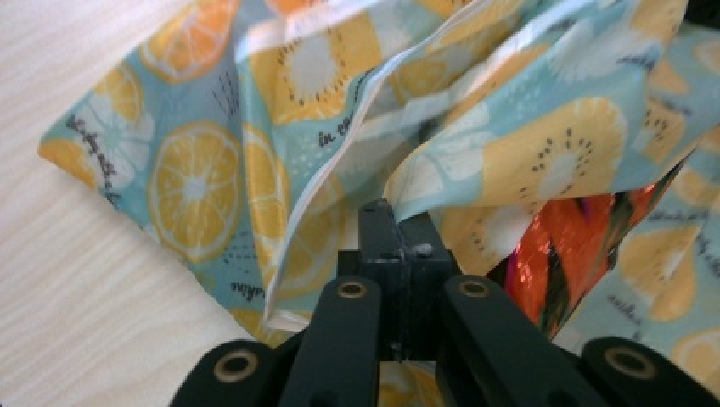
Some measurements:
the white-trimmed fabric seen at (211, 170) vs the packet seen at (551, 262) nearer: the packet
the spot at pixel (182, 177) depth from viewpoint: 16.1 centimetres
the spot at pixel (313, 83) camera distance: 16.3 centimetres
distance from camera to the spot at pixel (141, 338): 15.6 centimetres
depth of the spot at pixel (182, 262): 16.1 centimetres
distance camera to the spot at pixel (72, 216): 17.4 centimetres
